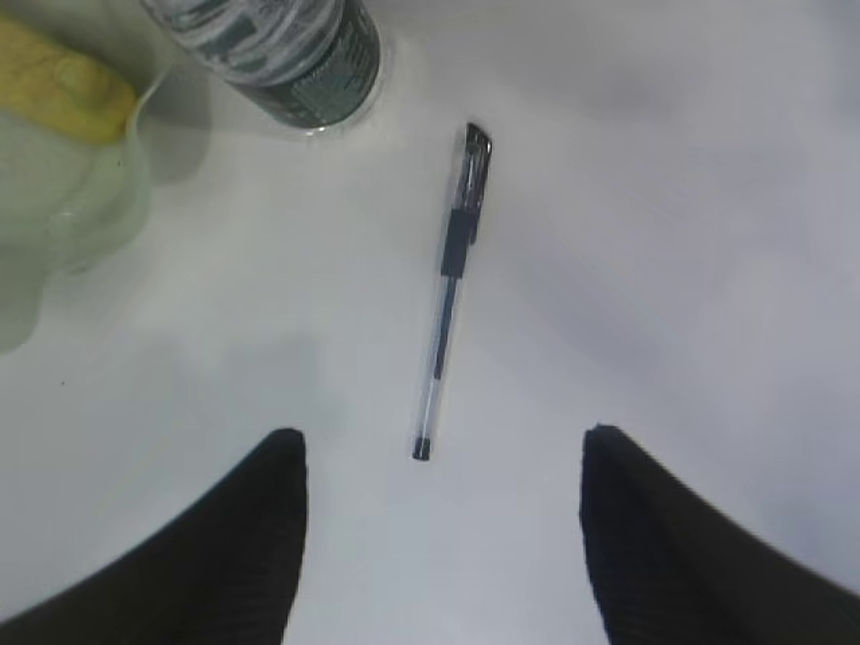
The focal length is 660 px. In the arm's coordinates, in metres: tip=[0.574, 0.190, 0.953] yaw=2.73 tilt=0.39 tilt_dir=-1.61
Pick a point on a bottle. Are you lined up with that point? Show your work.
Bottle: at (274, 55)
Going straight down, the gripper lands at: (496, 369)
Offset right in the picture ≈ -0.066 m
Offset up in the picture ≈ 0.110 m
Picture right, in the arm's axes = (cos(yaw), sin(yaw)) = (cos(2.73), sin(2.73)) = (-0.916, 0.400)
Picture up, in the arm's axes = (-sin(yaw), cos(yaw)) = (-0.400, -0.916)
Move = offset right · picture right + offset up · picture up = -0.066 · (-0.916, 0.400) + 0.110 · (-0.400, -0.916) = (0.016, -0.127) m
New position = tip + move = (0.574, 0.190) + (0.016, -0.127) = (0.590, 0.063) m
Distance to move = √(0.016² + (-0.127)²) = 0.128 m
Lined up (within 0.02 m)? 0.128 ≥ 0.02, so no
